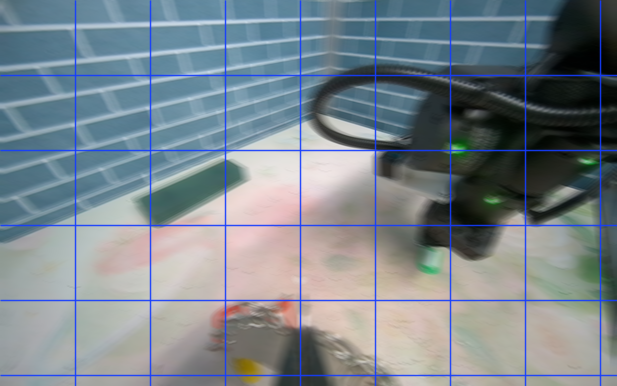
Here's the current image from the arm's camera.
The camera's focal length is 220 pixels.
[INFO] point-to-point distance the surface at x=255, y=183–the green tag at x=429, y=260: 35 cm
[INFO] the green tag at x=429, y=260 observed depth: 31 cm
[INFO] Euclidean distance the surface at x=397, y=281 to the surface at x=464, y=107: 22 cm
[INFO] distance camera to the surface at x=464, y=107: 14 cm
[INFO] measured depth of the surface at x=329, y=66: 75 cm
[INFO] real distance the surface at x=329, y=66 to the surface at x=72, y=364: 88 cm
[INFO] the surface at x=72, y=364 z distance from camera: 23 cm
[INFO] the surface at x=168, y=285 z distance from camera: 30 cm
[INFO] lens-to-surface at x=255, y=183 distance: 47 cm
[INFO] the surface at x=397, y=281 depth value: 30 cm
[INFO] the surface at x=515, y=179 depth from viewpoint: 17 cm
